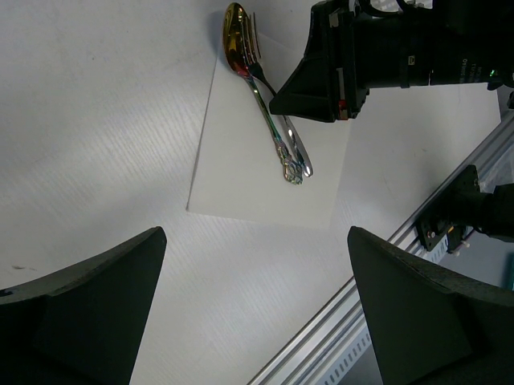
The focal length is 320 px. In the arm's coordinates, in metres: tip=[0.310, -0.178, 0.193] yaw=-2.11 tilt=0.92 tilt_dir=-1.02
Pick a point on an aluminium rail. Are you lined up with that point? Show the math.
Aluminium rail: pixel (345, 303)
Going straight down, the gripper lands at: (158, 199)
Gap right in the image ≈ 0.269 m
Gap up in the image ≈ -0.173 m
Image right, in the arm's axes = (cos(yaw), sin(yaw)) = (cos(-2.11), sin(-2.11)) = (-0.513, -0.858)
Image up, in the arm's axes = (-sin(yaw), cos(yaw)) = (0.858, -0.513)
Move = gap right · image right + gap up · image up = 0.269 · (-0.513, -0.858) + (-0.173) · (0.858, -0.513) = (-0.286, -0.142) m
New position = tip + move = (0.310, -0.178) + (-0.286, -0.142) = (0.024, -0.320) m
Distance to move = √((-0.286)² + (-0.142)²) = 0.319 m
Lined up (within 0.02 m)? 0.319 ≥ 0.02, so no
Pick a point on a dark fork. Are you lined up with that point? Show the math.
Dark fork: pixel (297, 148)
Going straight down, the gripper lands at: (158, 199)
Gap right in the image ≈ 0.166 m
Gap up in the image ≈ 0.052 m
Image right, in the arm's axes = (cos(yaw), sin(yaw)) = (cos(-2.11), sin(-2.11)) = (-0.513, -0.858)
Image up, in the arm's axes = (-sin(yaw), cos(yaw)) = (0.858, -0.513)
Move = gap right · image right + gap up · image up = 0.166 · (-0.513, -0.858) + 0.052 · (0.858, -0.513) = (-0.041, -0.169) m
New position = tip + move = (0.310, -0.178) + (-0.041, -0.169) = (0.269, -0.347) m
Distance to move = √((-0.041)² + (-0.169)²) = 0.174 m
Lined up (within 0.02 m)? 0.174 ≥ 0.02, so no
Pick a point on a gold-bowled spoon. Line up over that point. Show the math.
Gold-bowled spoon: pixel (237, 36)
Going straight down, the gripper lands at: (158, 199)
Gap right in the image ≈ 0.071 m
Gap up in the image ≈ 0.156 m
Image right, in the arm's axes = (cos(yaw), sin(yaw)) = (cos(-2.11), sin(-2.11)) = (-0.513, -0.858)
Image up, in the arm's axes = (-sin(yaw), cos(yaw)) = (0.858, -0.513)
Move = gap right · image right + gap up · image up = 0.071 · (-0.513, -0.858) + 0.156 · (0.858, -0.513) = (0.097, -0.141) m
New position = tip + move = (0.310, -0.178) + (0.097, -0.141) = (0.407, -0.319) m
Distance to move = √(0.097² + (-0.141)²) = 0.171 m
Already lined up (within 0.02 m)? 0.171 ≥ 0.02, so no
